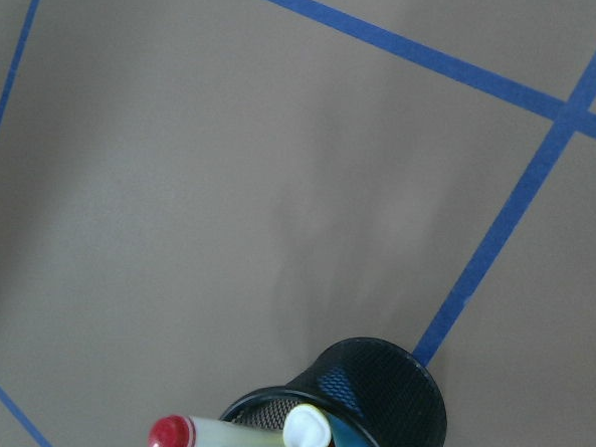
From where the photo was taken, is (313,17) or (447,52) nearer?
(447,52)

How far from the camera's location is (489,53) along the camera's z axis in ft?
0.764

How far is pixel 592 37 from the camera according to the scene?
0.701 feet

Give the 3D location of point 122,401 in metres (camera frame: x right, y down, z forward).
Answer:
(-0.133, 0.135, 0.352)

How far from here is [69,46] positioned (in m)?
0.365

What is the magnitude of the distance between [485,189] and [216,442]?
17.2cm

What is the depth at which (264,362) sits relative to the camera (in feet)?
0.973

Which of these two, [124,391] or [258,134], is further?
[124,391]

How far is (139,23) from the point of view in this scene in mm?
334

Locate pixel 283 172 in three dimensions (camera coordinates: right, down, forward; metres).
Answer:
(-0.009, -0.032, 0.286)

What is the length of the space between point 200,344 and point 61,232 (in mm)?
156

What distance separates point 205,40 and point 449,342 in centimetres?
24.2

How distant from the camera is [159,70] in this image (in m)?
0.327

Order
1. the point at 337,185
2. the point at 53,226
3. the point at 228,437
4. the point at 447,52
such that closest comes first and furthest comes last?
the point at 228,437
the point at 447,52
the point at 337,185
the point at 53,226

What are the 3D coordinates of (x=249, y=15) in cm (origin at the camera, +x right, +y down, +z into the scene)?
(-3.1, -13.2, 29.4)

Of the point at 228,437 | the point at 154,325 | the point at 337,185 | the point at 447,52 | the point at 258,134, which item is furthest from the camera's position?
the point at 154,325

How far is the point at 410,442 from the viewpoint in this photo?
198mm

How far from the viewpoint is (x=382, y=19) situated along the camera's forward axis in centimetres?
25.7

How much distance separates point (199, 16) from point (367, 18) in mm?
119

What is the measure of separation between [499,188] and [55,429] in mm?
388

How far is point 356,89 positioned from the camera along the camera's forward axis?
0.264 metres

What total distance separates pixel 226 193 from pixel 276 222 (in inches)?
1.65
